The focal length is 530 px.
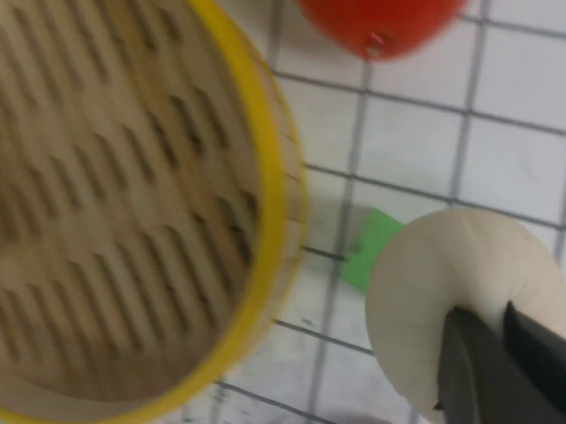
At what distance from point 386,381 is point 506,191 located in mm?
110

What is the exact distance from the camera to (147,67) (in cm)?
27.1

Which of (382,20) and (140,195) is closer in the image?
(382,20)

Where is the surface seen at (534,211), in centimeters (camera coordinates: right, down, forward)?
(11.8, 0.0, 25.6)

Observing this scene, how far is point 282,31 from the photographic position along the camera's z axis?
0.944 ft

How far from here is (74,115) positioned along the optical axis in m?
0.279

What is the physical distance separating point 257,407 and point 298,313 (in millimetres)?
55

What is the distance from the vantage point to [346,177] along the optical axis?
0.277 meters

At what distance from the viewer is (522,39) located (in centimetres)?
25.9

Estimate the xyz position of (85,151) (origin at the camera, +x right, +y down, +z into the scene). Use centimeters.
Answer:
(-10.3, -3.2, 28.0)

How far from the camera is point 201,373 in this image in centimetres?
21.9

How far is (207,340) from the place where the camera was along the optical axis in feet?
0.854

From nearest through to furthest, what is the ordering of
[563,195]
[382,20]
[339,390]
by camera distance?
[382,20]
[563,195]
[339,390]

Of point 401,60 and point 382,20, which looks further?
point 401,60

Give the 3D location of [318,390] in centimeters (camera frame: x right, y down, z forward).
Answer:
(1.8, 9.3, 27.6)

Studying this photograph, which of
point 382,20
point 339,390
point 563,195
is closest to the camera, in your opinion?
point 382,20

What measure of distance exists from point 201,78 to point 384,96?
0.302ft

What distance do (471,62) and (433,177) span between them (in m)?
0.058

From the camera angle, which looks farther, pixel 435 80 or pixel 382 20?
pixel 435 80

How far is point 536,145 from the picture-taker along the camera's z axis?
25.7cm

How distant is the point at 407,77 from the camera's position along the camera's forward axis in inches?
10.65

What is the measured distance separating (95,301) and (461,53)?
0.225 m

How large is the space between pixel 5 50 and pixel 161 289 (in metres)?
0.151
